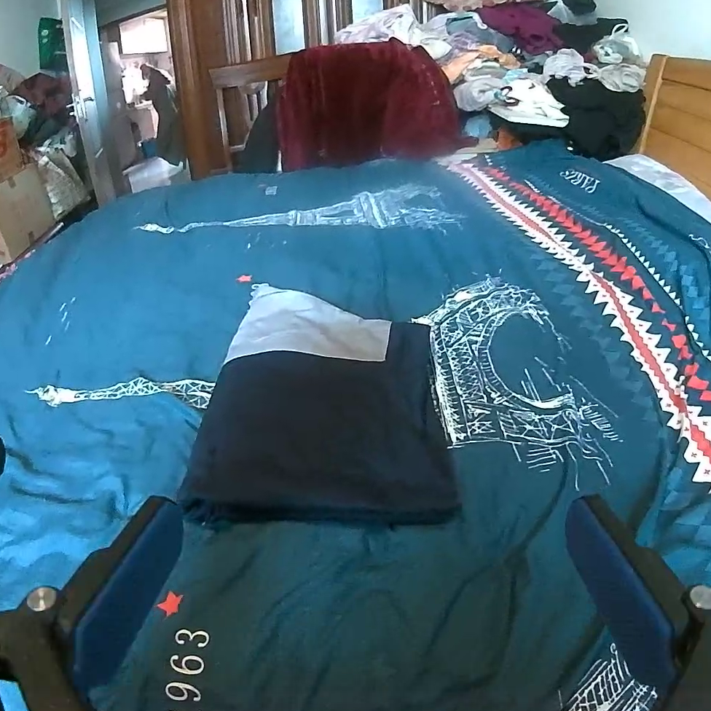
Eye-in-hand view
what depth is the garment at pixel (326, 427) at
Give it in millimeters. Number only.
451
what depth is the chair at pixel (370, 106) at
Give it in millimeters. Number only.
1394
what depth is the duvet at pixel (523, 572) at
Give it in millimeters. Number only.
337
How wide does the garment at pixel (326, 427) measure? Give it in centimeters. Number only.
25.2
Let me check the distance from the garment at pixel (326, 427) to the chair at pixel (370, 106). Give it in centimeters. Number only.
140.0
